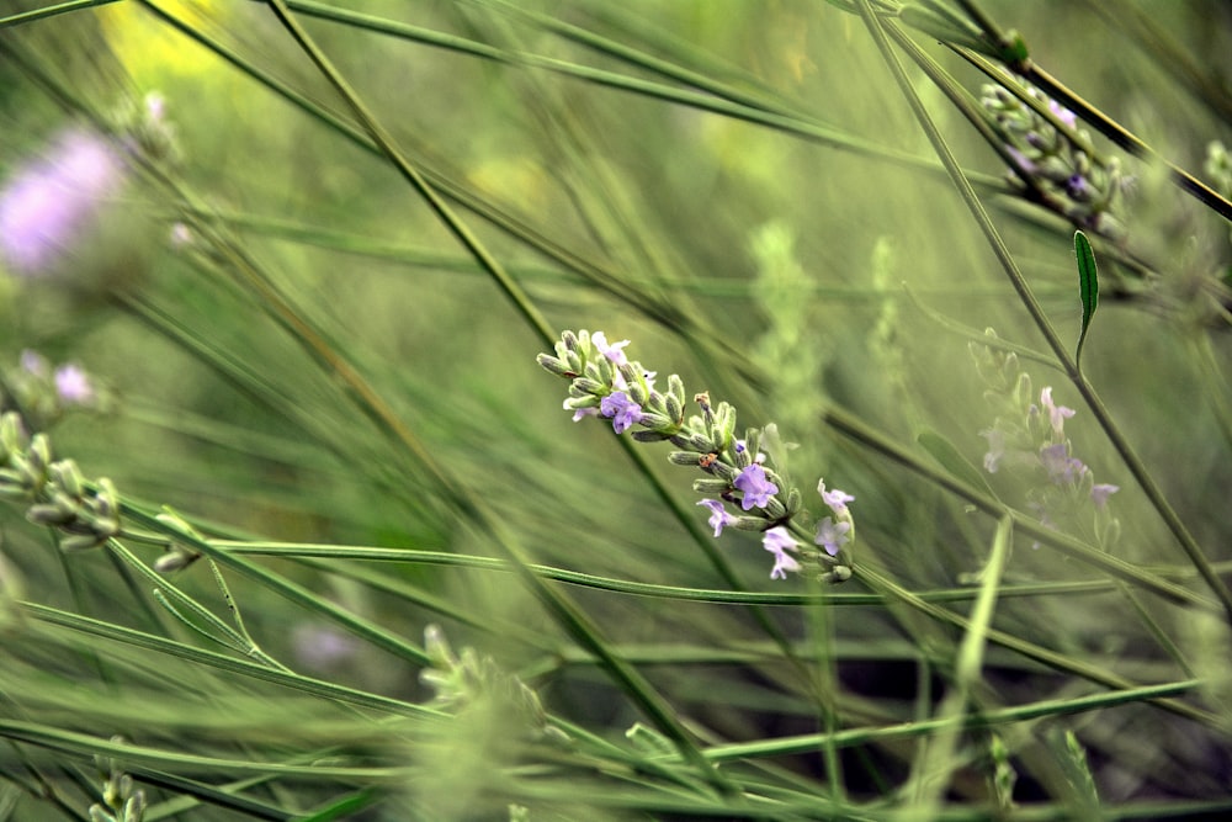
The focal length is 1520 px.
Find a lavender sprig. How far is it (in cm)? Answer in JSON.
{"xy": [704, 451], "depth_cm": 22.1}
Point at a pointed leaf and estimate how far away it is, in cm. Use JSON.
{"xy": [1086, 287], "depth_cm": 21.8}
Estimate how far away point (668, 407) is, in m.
0.22
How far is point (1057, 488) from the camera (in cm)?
24.7
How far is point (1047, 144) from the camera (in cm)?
25.1
